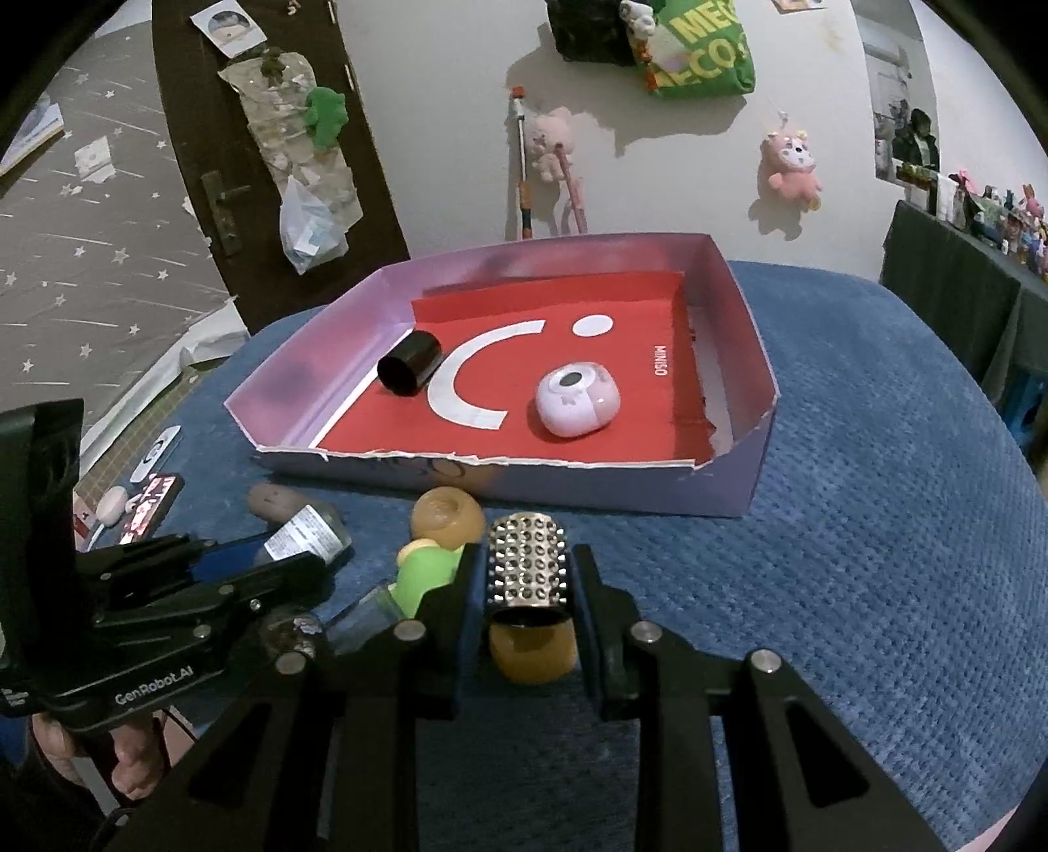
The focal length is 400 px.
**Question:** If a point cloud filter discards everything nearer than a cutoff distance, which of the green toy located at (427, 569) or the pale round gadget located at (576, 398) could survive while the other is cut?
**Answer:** The pale round gadget.

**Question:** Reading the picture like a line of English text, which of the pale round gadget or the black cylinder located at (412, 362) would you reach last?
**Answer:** The pale round gadget.

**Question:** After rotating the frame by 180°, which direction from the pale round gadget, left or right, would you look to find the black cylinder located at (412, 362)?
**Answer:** Right.

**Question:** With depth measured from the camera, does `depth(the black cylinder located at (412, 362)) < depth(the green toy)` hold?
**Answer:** No.

